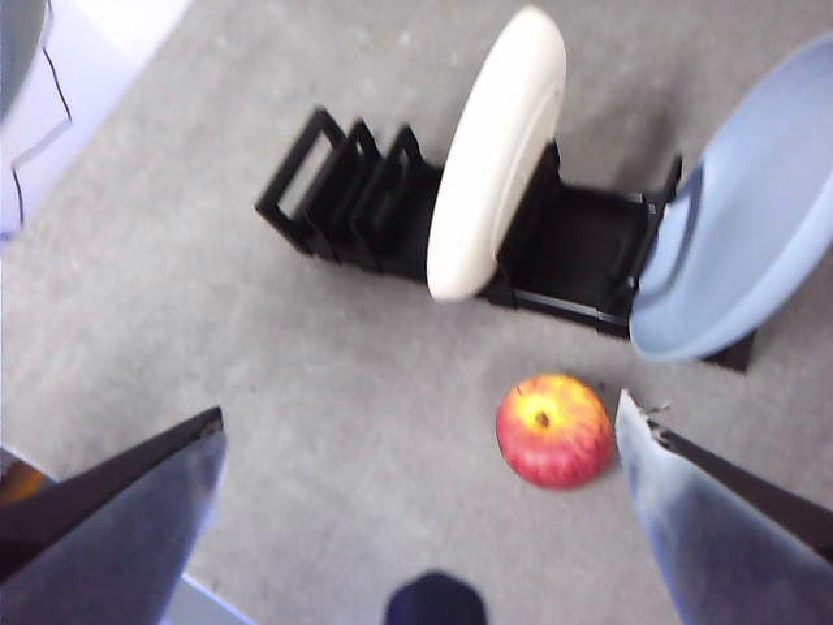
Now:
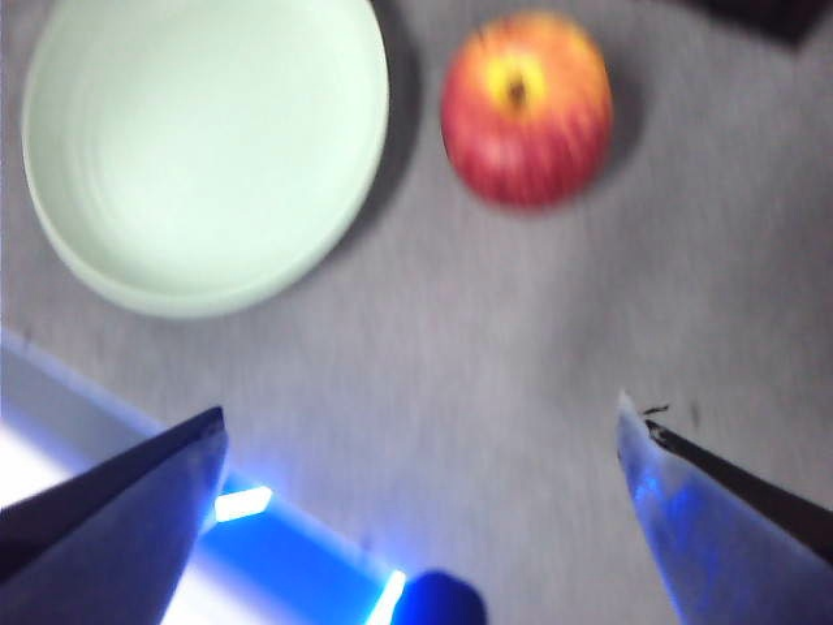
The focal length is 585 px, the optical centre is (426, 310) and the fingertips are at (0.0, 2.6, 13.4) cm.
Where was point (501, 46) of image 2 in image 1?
[531, 395]
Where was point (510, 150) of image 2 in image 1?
[540, 455]
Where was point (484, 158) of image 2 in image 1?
[524, 458]
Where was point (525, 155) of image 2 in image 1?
[549, 457]
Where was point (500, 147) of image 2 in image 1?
[533, 453]
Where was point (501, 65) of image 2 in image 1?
[532, 406]
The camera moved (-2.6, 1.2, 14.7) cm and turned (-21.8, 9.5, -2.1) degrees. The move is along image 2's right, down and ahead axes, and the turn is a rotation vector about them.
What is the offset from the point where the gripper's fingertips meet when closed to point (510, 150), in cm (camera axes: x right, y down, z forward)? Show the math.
In image 1: (540, 455)
Lens distortion: small
Corrected for the turn = (540, 455) rotated by (21.8, -9.5, 2.1) degrees = (438, 230)
Shift in y = 230 - 150 = 80 px
Pixels from centre = 230 - 310 = -80 px
Depth = (focal length · move down - pixels from centre · move ahead) / shift = (585 · 1.2 - (-80) · 14.7) / 80 = (702 - (-1176)) / 80 = 1878 / 80 = 23.5 cm
Right of the camera = (x - centre x) · depth / focal length = (510 - 426) · 23.5 / 585 = 3.4 cm
Down from the camera = (y - centre y) · depth / focal length = (150 - 310) · 23.5 / 585 = -6.4 cm
From the fingertips = (right, down, depth) - fingertips = (3.4, -6.4, 23.5) - (0.0, 2.6, 13.4) = (3.4, -9.0, 10.1) cm
Between the fingers? no
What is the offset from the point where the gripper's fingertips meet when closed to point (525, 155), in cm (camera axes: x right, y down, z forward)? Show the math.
In image 1: (549, 457)
Lens distortion: small
Corrected for the turn = (549, 457) rotated by (21.8, -9.5, 2.1) degrees = (446, 232)
Shift in x = 446 - 525 = -79 px
Pixels from centre = 446 - 426 = 20 px
Depth = (focal length · move right - pixels from centre · move ahead) / shift = (585 · (-2.6) - 20 · 14.7) / (-79) = (-1521 - 294) / (-79) = -1815 / (-79) = 23.0 cm
Right of the camera = (x - centre x) · depth / focal length = (525 - 426) · 23.0 / 585 = 3.9 cm
Down from the camera = (y - centre y) · depth / focal length = (155 - 310) · 23.0 / 585 = -6.1 cm
From the fingertips = (right, down, depth) - fingertips = (3.9, -6.1, 23.0) - (0.0, 2.6, 13.4) = (3.9, -8.7, 9.6) cm
Between the fingers? no
